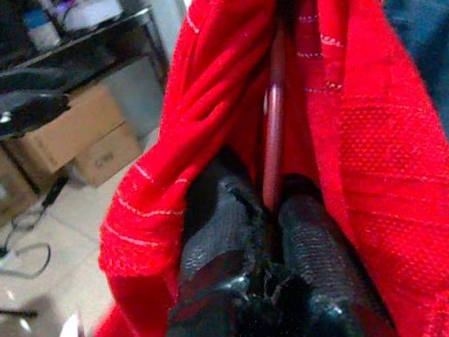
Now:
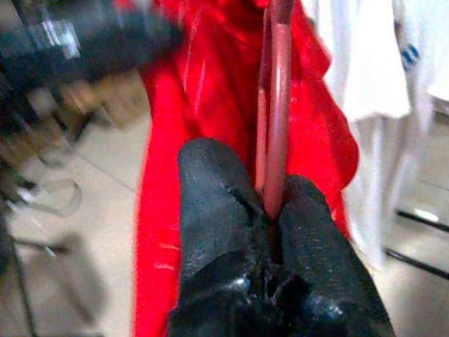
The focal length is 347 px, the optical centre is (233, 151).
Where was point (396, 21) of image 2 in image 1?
hidden
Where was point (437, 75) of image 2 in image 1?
hidden
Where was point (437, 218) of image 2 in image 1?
hidden
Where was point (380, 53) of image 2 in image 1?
hidden
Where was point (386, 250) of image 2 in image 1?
hidden
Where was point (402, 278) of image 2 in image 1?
hidden
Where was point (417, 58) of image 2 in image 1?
hidden
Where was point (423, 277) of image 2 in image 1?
hidden
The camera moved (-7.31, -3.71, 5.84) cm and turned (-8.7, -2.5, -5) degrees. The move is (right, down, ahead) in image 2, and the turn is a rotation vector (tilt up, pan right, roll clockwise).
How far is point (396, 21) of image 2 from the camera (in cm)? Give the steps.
In image 1: hidden, so can't triangulate
Depth ~ 54.9 cm
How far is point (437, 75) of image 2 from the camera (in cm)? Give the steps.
In image 1: hidden, so can't triangulate
Depth ~ 50.2 cm
